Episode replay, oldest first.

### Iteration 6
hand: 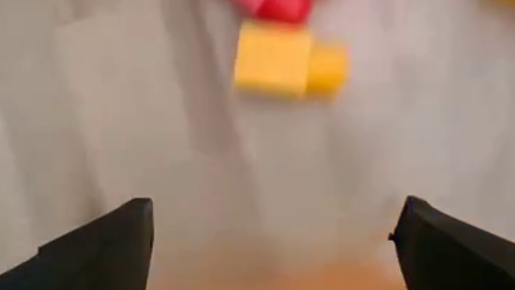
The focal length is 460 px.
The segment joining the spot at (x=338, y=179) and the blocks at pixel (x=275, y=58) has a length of 8.1 cm.
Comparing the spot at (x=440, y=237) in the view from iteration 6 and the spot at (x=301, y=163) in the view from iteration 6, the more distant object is the spot at (x=301, y=163) in the view from iteration 6.

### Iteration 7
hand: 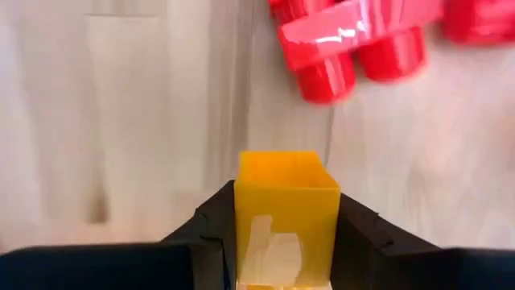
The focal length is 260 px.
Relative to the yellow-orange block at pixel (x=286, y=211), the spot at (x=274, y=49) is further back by 6.5 cm.
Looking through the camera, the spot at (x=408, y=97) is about 14.1 cm away.

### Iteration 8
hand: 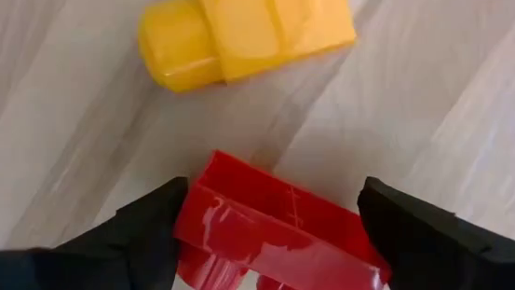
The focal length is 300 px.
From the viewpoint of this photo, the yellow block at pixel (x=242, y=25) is 7.7 cm away.

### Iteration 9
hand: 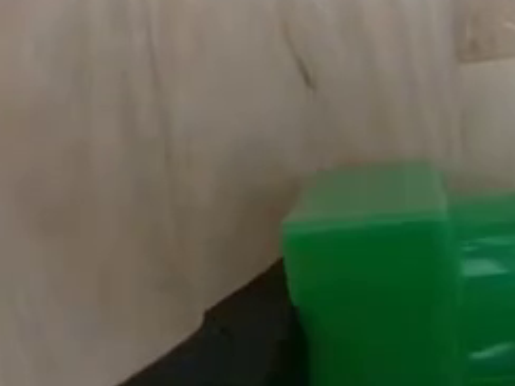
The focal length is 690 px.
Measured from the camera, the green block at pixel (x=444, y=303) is 7.3 cm away.
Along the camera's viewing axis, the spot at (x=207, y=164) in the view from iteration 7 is 16.0 cm out.
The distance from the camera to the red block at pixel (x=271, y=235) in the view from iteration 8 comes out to 8.1 cm.
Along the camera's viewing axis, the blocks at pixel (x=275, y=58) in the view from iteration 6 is 24.4 cm out.
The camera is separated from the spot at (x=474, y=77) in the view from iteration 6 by 26.4 cm.
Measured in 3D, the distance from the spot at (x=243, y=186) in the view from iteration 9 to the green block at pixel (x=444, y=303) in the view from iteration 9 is 4.2 cm.
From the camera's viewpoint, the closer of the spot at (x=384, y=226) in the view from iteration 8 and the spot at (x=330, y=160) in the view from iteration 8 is the spot at (x=384, y=226) in the view from iteration 8.
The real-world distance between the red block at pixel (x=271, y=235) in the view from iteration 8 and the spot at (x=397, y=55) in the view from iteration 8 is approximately 7.9 cm.
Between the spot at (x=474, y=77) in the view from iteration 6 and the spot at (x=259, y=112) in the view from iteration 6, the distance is 12.3 cm.
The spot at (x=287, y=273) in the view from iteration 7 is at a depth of 8.0 cm.
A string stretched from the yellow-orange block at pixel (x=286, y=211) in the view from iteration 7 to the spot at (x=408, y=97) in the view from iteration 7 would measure 10.9 cm.
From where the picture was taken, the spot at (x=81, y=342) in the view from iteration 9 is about 11.8 cm away.
